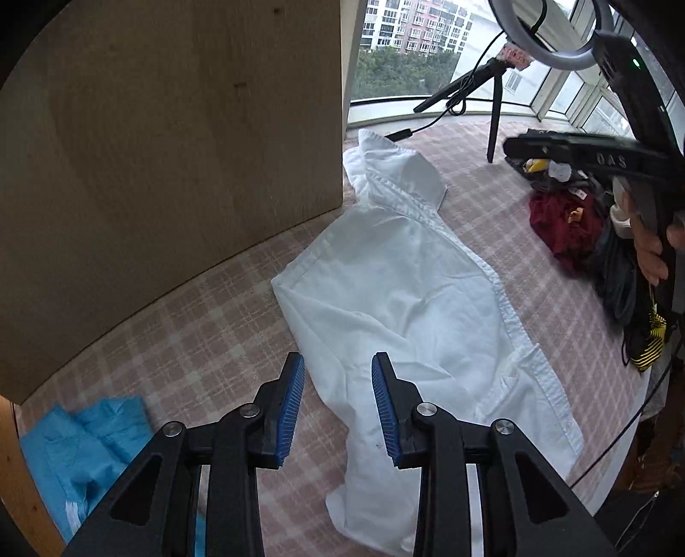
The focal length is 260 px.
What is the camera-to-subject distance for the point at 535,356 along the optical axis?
214mm

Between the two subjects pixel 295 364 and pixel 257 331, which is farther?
pixel 257 331

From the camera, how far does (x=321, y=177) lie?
232mm

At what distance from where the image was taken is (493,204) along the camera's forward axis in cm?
31.2

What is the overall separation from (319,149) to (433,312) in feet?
0.57

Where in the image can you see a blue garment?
(85, 446)

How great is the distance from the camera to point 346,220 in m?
0.25

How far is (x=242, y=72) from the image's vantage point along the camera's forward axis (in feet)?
0.40

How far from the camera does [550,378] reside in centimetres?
20.2

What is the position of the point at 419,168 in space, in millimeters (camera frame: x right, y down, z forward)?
(93, -136, 266)

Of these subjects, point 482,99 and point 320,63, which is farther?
point 482,99

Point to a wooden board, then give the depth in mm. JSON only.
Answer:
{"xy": [171, 150], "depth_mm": 136}

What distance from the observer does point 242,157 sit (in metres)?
0.17

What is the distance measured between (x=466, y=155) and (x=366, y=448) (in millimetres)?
432

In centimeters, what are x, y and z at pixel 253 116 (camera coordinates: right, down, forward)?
(-6.1, -12.5, 15.4)

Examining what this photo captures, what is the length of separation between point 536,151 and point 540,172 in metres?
0.29

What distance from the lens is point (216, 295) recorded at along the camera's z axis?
21.9 cm

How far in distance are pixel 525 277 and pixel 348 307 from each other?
231 millimetres

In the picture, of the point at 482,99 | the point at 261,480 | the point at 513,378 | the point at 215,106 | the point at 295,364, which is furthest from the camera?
the point at 482,99

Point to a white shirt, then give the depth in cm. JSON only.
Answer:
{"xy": [411, 300], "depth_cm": 22.5}
